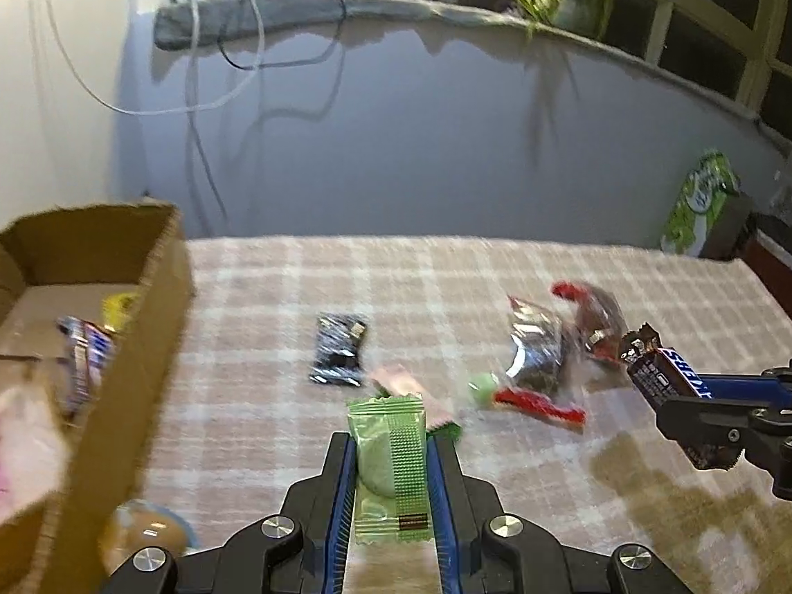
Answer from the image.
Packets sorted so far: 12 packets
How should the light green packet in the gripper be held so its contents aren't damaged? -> Gently, without squeezing hard.
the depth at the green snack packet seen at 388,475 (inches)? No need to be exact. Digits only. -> 5
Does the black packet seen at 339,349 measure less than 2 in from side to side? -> Yes
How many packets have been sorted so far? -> 12 packets
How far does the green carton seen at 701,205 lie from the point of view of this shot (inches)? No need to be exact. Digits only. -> 29
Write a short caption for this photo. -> A gripper holds up a wrapped snack above a table with a checked cloth.
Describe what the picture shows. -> Two grippers each hold a packaged item over a checked tablecloth scattered with small packets, with an open cardboard box on the left and a wall behind.
